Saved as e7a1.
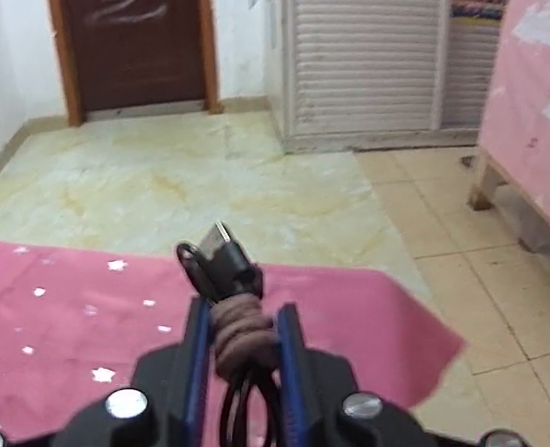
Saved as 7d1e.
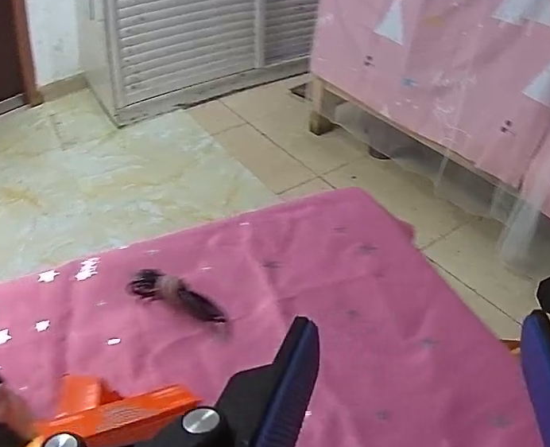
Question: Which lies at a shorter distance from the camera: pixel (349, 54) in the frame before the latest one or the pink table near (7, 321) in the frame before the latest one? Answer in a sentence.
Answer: Between pixel (349, 54) in the frame before the latest one and the pink table near (7, 321) in the frame before the latest one, the lens is nearest to the pink table near (7, 321) in the frame before the latest one.

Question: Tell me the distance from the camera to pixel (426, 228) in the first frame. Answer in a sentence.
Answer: The depth of pixel (426, 228) in the first frame is 1.65 meters.

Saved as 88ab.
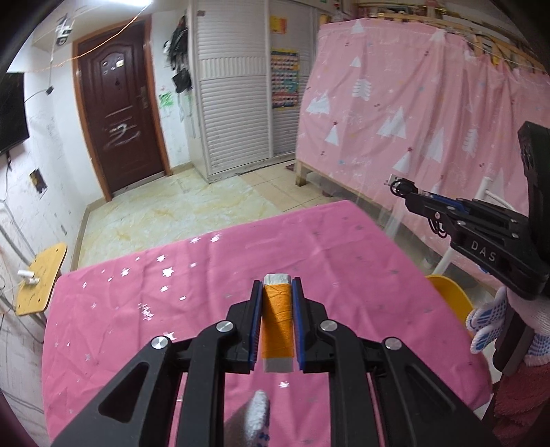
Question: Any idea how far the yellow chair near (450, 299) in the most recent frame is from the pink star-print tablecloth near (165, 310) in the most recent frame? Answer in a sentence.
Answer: A string stretched from the yellow chair near (450, 299) in the most recent frame to the pink star-print tablecloth near (165, 310) in the most recent frame would measure 0.56 meters.

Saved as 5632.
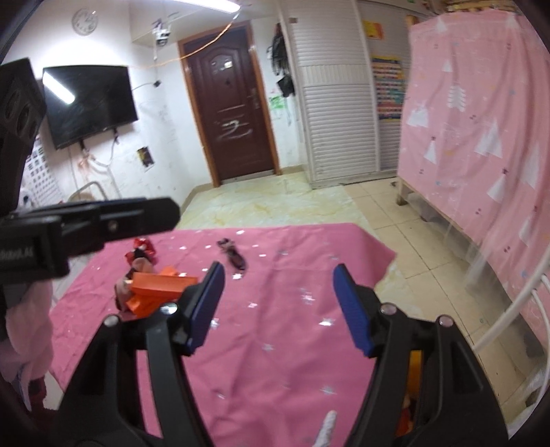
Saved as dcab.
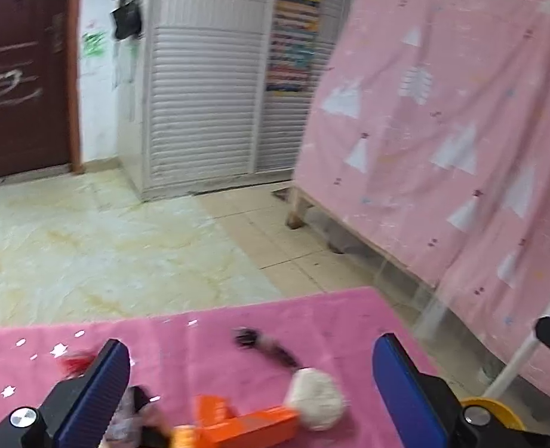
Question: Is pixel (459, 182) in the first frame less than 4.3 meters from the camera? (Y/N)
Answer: Y

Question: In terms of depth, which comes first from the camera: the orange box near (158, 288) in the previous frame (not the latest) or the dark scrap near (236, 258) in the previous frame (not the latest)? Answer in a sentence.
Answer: Of the two, the orange box near (158, 288) in the previous frame (not the latest) and the dark scrap near (236, 258) in the previous frame (not the latest), the one nearest the camera is the orange box.

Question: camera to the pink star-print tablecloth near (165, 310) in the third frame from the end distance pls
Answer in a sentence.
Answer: The pink star-print tablecloth near (165, 310) in the third frame from the end lies at roughly 0.21 meters from the camera.

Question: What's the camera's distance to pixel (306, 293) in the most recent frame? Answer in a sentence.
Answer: Pixel (306, 293) in the most recent frame has a depth from the camera of 1.62 meters.

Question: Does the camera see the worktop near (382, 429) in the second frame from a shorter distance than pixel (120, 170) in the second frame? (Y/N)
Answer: Y

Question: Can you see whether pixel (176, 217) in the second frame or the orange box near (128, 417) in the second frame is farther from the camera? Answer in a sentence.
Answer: Of pixel (176, 217) in the second frame and the orange box near (128, 417) in the second frame, the one farther from the camera is pixel (176, 217) in the second frame.

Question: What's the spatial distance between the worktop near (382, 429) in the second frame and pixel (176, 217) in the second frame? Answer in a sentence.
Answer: The worktop near (382, 429) in the second frame and pixel (176, 217) in the second frame sit about 1.41 meters from each other.

